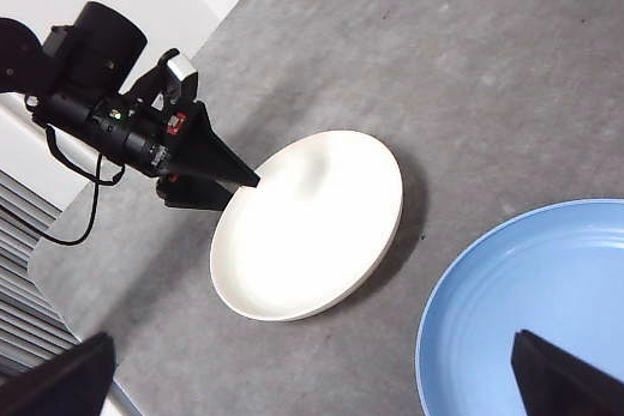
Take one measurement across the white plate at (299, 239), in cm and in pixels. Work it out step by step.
True span ≈ 18.9 cm
Opposite edges: (229, 305), (386, 148)
Span in the image = √((386 − 229)² + (305 − 148)²) = 222 px
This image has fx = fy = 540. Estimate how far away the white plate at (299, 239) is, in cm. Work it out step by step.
Distance from the camera = focal length × true span ÷ span in the image = 540 × 18.9 ÷ 222 = 46.0 cm
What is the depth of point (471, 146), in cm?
44.9
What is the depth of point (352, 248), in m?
0.45
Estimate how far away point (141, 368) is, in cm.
51.5
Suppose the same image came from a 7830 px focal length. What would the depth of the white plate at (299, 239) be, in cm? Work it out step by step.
Distance from the camera = focal length × true span ÷ span in the image = 7830 × 18.9 ÷ 222 = 666.6 cm
